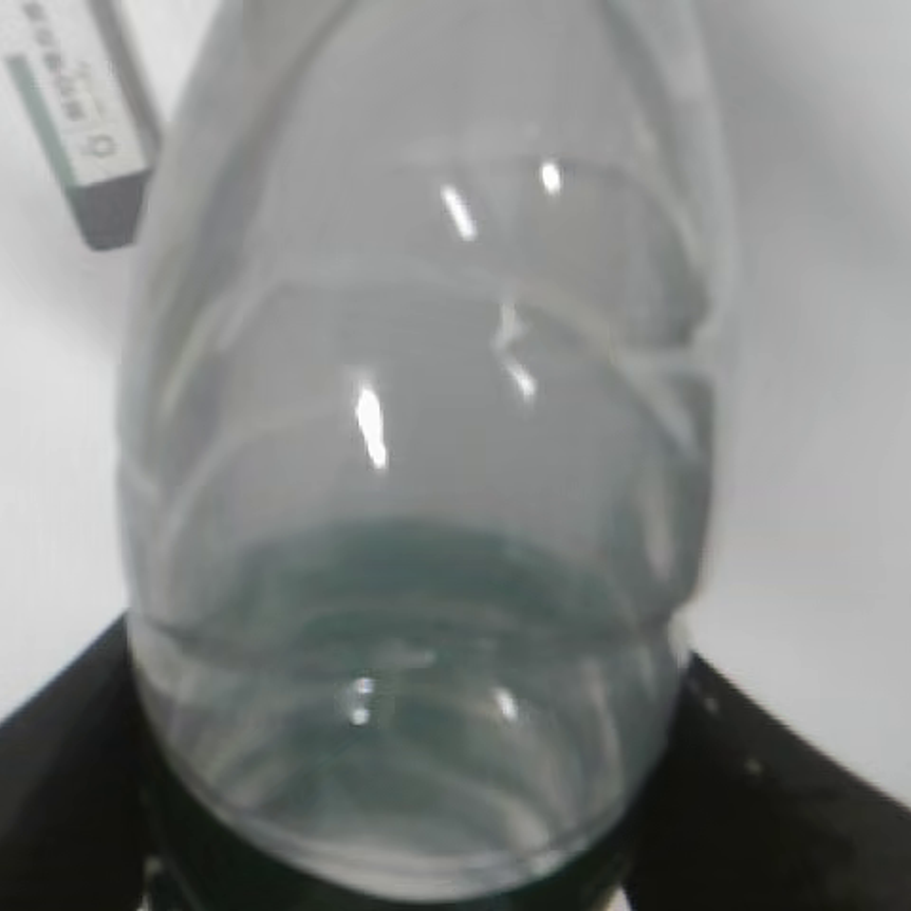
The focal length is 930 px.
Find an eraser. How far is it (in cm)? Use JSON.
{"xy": [80, 112], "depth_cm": 16.1}
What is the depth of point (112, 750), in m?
0.092
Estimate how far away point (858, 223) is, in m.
0.148
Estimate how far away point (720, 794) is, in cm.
8.0
